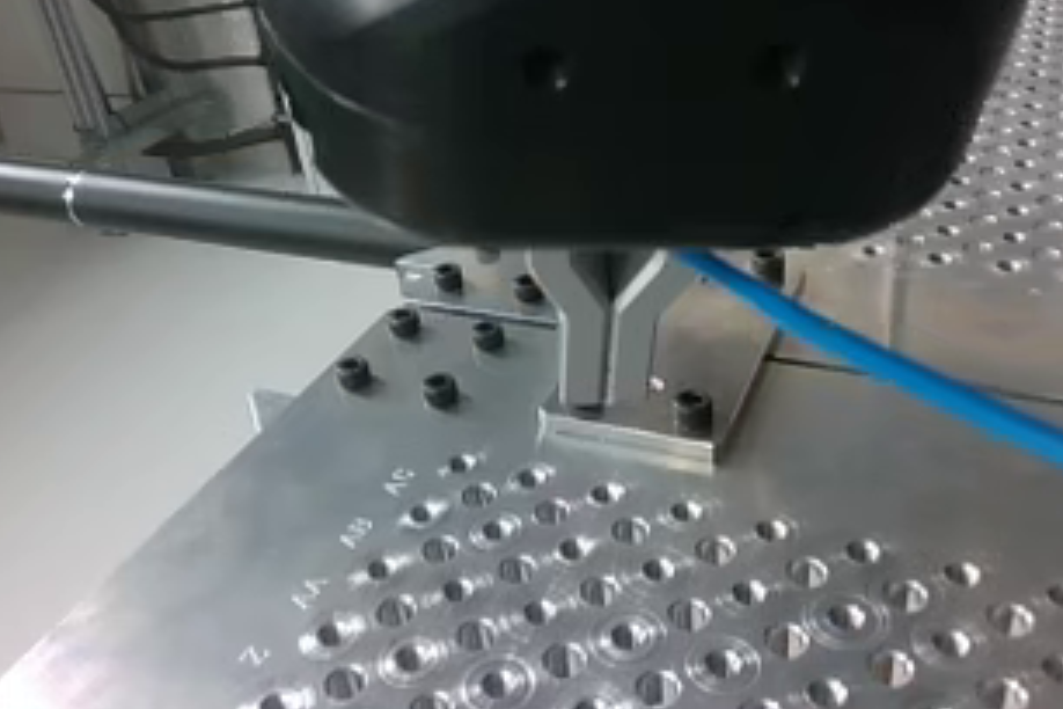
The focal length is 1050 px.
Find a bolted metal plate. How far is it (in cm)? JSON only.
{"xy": [418, 564], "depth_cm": 24.3}
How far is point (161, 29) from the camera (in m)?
2.106
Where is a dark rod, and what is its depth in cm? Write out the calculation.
Pixel: (265, 220)
Endpoints: (97, 228), (104, 173)
Size in pixels = sqrt((104 - 97)^2 + (228 - 173)^2) = 55 px
Real size ≈ 2.8 cm
Depth = focal length * real size / size in pixels = 1050 * 2.8 / 55 = 53.5 cm
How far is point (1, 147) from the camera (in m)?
2.597
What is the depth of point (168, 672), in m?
0.223
